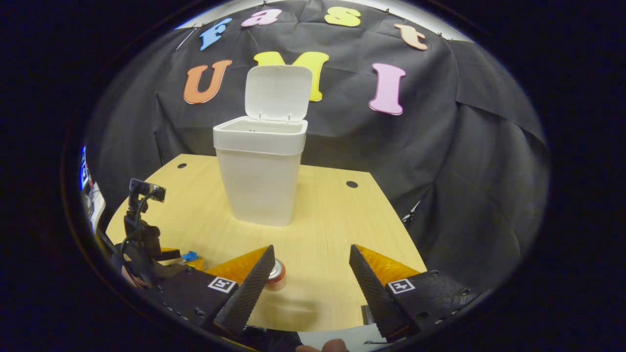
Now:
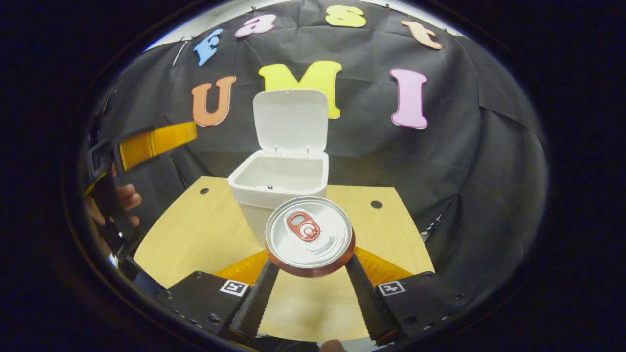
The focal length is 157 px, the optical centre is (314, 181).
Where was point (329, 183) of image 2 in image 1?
[305, 163]
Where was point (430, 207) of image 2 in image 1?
[406, 193]
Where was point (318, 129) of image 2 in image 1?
[301, 100]
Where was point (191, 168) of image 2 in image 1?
[171, 145]
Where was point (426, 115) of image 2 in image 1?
[402, 103]
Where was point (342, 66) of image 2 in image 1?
[329, 57]
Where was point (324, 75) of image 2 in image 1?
[312, 63]
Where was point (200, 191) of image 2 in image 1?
[178, 166]
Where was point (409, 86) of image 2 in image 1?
[387, 78]
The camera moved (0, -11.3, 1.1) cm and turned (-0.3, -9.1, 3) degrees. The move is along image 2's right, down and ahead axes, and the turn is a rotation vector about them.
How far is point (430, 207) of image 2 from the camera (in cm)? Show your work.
Same point in image 1: (406, 193)
Lens distortion: too large to triangulate
Depth by eye ≈ 70.1 cm
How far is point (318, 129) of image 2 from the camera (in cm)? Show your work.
Same point in image 1: (301, 100)
Lens distortion: too large to triangulate
Depth by eye ≈ 36.3 cm
